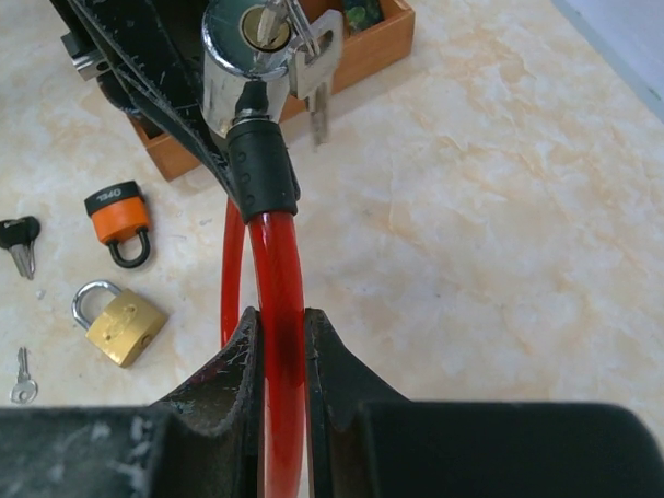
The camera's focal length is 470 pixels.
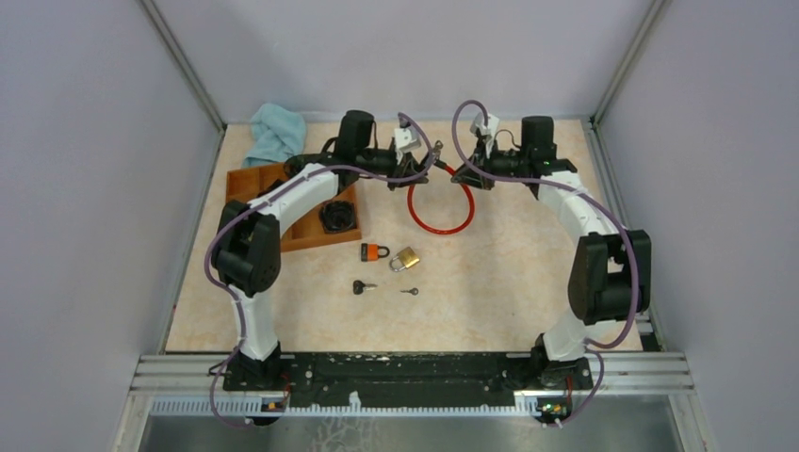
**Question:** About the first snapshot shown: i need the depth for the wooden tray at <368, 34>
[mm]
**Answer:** 408mm.

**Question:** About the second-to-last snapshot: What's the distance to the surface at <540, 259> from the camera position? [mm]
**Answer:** 367mm.

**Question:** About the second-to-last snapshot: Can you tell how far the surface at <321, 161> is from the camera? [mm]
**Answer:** 414mm.

